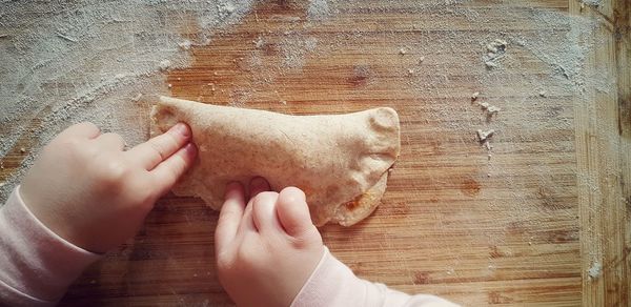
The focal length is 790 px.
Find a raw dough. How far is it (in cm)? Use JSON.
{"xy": [288, 154], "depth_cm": 44.6}
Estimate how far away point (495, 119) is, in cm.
48.2
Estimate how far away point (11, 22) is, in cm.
46.8
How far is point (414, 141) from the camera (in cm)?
47.8
